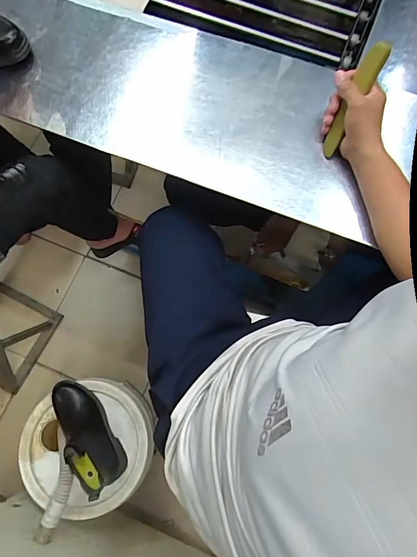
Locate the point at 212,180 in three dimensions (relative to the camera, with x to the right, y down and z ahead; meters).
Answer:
(0.007, -0.160, 0.627)

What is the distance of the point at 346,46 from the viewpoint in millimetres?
773

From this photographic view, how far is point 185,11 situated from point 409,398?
2.817 feet

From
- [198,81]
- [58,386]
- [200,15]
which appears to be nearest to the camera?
[198,81]

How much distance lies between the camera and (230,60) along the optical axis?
698mm

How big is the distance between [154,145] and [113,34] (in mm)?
257

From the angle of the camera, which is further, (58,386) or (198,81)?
(58,386)

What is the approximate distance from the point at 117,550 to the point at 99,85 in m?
0.994

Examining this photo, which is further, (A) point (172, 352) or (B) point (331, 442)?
(A) point (172, 352)

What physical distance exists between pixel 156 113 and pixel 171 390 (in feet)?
1.552

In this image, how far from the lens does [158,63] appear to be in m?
0.699

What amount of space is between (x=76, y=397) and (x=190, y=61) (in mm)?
733

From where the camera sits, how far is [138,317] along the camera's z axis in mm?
1336

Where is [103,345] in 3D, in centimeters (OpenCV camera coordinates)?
(-35.7, 22.7, 130.1)

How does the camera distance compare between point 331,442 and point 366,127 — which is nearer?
point 331,442

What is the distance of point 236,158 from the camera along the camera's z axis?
0.635 m

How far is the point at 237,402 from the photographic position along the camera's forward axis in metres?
0.383

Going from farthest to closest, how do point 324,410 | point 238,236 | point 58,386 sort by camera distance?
point 238,236, point 58,386, point 324,410

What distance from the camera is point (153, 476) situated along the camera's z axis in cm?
116.2

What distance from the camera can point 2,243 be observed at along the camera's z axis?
0.694m

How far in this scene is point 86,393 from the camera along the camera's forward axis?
2.924ft

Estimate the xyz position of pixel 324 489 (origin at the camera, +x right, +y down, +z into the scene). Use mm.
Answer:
(58, 107, 194)

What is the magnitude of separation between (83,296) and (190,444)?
976 mm
